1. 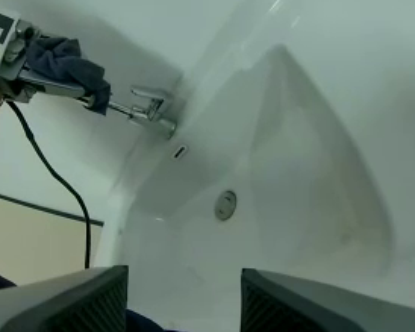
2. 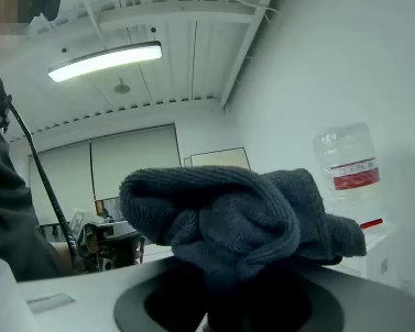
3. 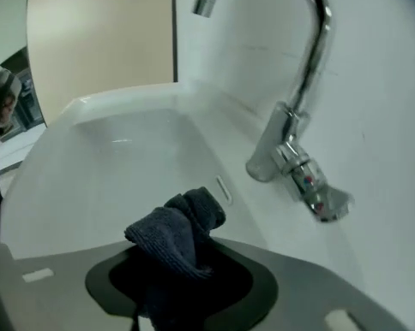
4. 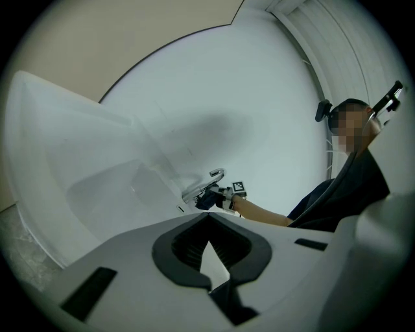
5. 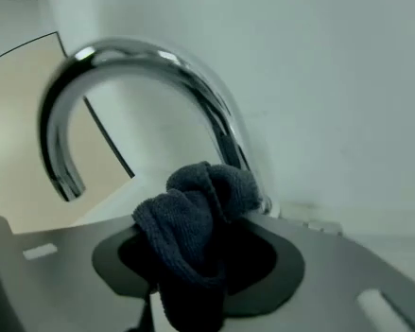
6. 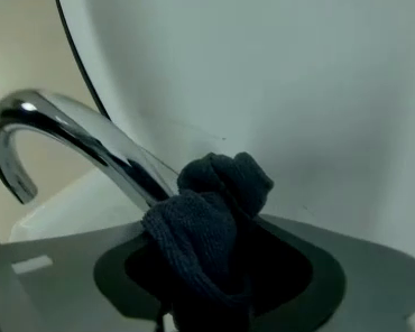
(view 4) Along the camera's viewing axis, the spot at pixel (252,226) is 7.2 centimeters out.
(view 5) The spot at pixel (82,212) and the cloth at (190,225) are 84.3 centimeters apart.
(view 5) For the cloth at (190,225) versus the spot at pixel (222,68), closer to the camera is the cloth at (190,225).
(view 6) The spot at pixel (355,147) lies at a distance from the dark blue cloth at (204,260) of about 9.1 centimeters.
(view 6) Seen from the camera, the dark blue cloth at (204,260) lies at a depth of 8.3 centimeters.
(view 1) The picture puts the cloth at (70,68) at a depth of 26.9 centimeters.
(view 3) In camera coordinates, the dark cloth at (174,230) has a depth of 7.5 centimeters.
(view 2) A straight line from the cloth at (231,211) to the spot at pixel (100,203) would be 379.5 centimeters long.
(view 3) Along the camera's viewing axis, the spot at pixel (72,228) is 18.2 centimeters out.
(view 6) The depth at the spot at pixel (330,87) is 5.6 centimeters.
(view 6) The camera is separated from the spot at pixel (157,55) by 13.5 centimeters.
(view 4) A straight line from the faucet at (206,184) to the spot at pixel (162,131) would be 36.4 centimeters long.
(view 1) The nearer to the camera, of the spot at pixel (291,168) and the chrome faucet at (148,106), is the spot at pixel (291,168).
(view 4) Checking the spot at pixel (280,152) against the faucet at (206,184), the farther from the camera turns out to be the spot at pixel (280,152).
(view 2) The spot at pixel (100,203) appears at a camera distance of 309.8 centimeters.
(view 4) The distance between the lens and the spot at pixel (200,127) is 50.8 centimeters.
